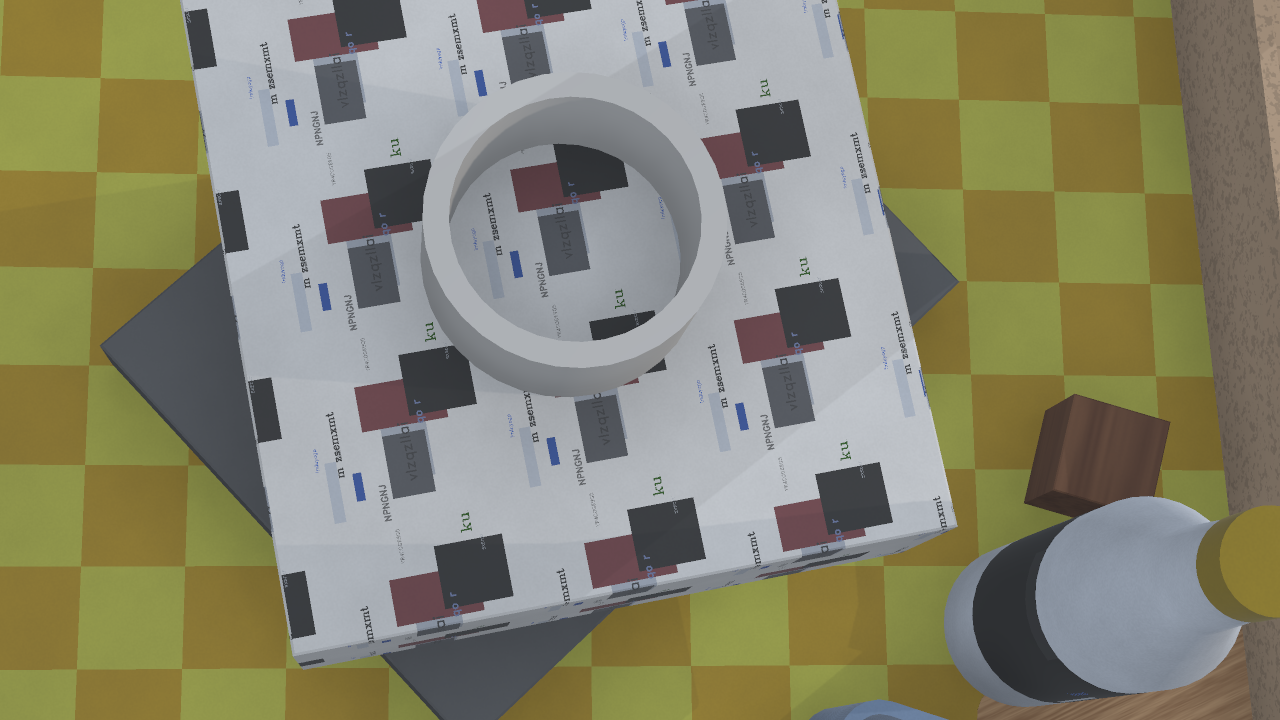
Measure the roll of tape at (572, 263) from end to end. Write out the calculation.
True size ≈ 10.0 cm
Edges: (566, 396), (582, 73)
Apparent size = √((582 - 566)² + (396 - 73)²) = 323 px
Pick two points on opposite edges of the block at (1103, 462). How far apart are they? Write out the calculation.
True size ≈ 4.6 cm
Edges: (1037, 447), (1158, 475)
Apparent size = √((1158 - 1037)² + (475 - 447)²) = 124 px
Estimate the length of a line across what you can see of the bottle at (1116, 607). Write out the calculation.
True size ≈ 5.8 cm
Edges: (1104, 506), (1127, 694)
Apparent size = √((1127 - 1104)² + (694 - 506)²) = 189 px
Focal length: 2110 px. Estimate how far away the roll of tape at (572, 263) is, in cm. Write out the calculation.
Distance from the camera = focal length · true size / apparent size = 2110 · 10.0 / 323 = 65.3 cm
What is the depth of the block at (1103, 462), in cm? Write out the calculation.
Distance from the camera = focal length · true size / apparent size = 2110 · 4.6 / 124 = 78.3 cm
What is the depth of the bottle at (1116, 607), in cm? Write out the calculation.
Distance from the camera = focal length · true size / apparent size = 2110 · 5.8 / 189 = 64.8 cm
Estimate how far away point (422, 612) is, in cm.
65.1
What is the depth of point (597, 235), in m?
0.681
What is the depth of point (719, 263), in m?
0.634
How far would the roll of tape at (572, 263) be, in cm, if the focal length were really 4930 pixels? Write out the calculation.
Distance from the camera = focal length · true size / apparent size = 4930 · 10.0 / 323 = 152.6 cm
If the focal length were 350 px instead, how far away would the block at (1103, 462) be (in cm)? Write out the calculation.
Distance from the camera = focal length · true size / apparent size = 350 · 4.6 / 124 = 13.0 cm
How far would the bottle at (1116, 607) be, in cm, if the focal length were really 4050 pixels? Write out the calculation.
Distance from the camera = focal length · true size / apparent size = 4050 · 5.8 / 189 = 124.3 cm
